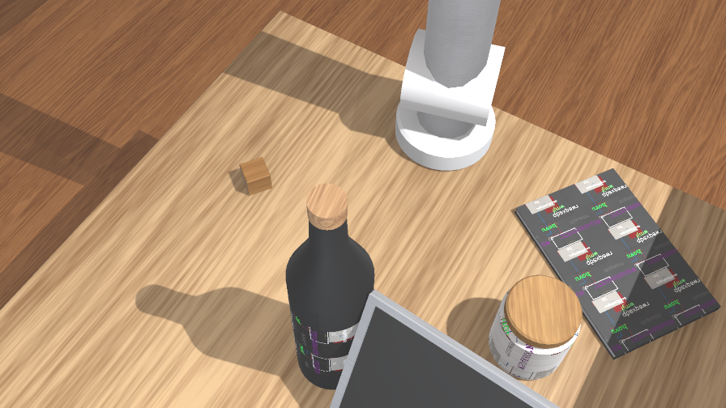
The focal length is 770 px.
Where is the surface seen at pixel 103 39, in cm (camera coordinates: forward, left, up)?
(193.0, 65.0, 41.3)

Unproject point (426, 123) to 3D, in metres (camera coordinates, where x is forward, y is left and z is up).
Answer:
(0.921, -0.076, 0.096)

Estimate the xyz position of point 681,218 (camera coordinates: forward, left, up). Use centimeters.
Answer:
(91.2, -37.6, -1.8)

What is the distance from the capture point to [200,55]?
6.252ft

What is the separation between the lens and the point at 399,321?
2.086 feet

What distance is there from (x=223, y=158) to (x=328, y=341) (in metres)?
0.35

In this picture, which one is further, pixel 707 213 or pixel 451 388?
pixel 707 213

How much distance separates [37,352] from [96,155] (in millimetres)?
999

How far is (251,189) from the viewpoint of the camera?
90.9cm

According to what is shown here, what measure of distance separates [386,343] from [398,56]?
135.2cm

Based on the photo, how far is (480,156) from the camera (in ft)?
3.09

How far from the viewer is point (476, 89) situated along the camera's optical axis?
0.84 metres

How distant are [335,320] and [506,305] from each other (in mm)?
189

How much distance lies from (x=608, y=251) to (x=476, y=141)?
7.80 inches

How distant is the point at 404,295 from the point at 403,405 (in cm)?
18.9

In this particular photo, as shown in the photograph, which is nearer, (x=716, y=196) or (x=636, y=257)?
(x=636, y=257)

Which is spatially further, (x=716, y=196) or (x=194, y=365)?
(x=716, y=196)

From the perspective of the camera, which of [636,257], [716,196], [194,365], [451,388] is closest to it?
[451,388]

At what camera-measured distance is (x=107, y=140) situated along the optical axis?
1.76 metres

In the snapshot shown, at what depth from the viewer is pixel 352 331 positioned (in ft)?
2.23

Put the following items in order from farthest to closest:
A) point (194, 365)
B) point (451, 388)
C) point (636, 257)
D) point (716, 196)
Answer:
point (716, 196)
point (636, 257)
point (194, 365)
point (451, 388)

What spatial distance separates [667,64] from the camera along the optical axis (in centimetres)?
191.5

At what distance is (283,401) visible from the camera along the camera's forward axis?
0.79m
